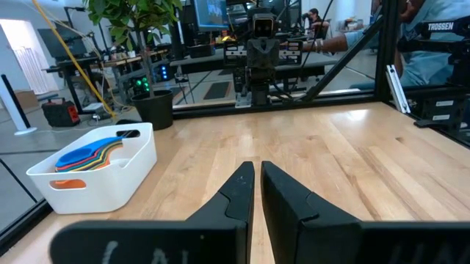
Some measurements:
The black pot at pixel (154, 107) is approximately four inches in width.
The distance between the lens and the black pot at pixel (154, 107) is twenty-seven inches.
